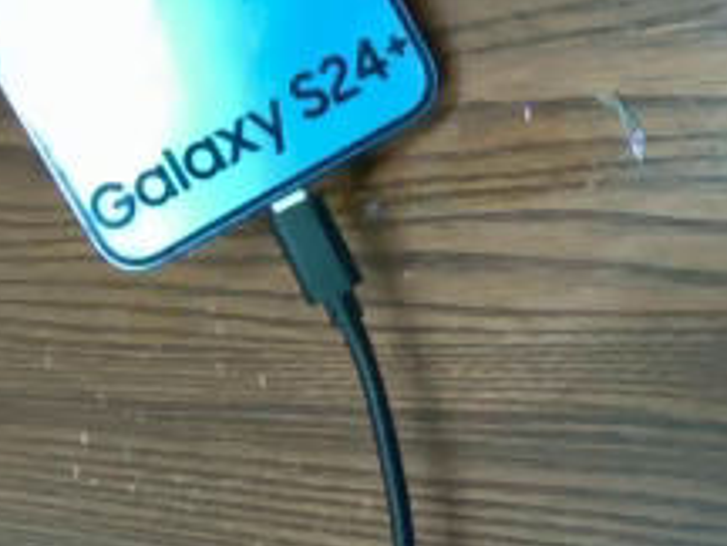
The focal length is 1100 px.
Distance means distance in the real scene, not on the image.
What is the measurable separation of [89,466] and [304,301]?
8.9 cm

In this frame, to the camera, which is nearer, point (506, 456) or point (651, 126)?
point (651, 126)

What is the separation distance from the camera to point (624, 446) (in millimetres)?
217

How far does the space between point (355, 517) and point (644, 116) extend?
0.114 m

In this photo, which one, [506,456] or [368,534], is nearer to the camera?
[506,456]

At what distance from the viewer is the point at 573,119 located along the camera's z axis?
0.214m

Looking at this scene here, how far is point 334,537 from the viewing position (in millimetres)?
259

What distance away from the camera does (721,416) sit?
0.674 feet

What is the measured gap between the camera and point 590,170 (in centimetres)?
21.4

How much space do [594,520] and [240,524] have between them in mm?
95

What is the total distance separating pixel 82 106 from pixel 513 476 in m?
0.116

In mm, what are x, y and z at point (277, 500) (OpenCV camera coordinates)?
(-21, 56, 267)

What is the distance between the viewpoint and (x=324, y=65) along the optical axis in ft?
0.728

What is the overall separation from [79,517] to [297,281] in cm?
10.5

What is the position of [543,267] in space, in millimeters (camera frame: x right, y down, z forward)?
(37, -1, 222)

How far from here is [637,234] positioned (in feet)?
0.690

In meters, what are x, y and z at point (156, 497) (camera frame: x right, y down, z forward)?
(-0.054, 0.059, 0.289)

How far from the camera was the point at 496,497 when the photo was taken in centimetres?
23.4

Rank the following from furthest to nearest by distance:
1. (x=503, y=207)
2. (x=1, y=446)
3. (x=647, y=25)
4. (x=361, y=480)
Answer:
(x=1, y=446)
(x=361, y=480)
(x=503, y=207)
(x=647, y=25)

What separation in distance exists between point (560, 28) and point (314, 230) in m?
0.064

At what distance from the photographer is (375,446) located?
24.9 cm

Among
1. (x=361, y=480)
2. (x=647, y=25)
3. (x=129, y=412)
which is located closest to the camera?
(x=647, y=25)

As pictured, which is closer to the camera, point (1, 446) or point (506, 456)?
point (506, 456)
